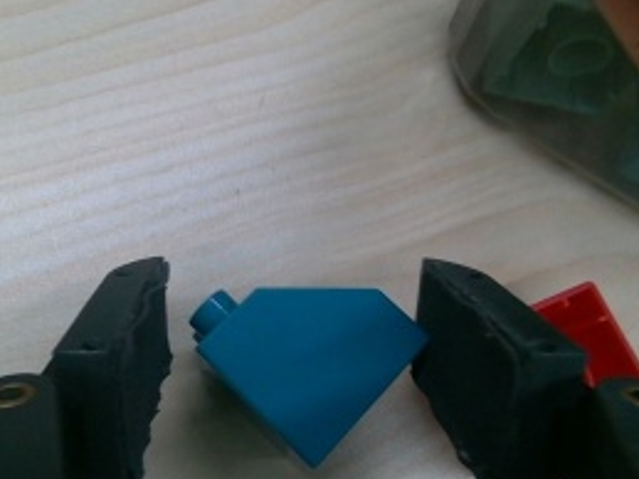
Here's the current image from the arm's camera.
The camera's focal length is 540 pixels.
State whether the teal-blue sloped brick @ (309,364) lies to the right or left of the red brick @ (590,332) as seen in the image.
left
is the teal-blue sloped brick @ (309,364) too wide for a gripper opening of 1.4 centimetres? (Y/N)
Y
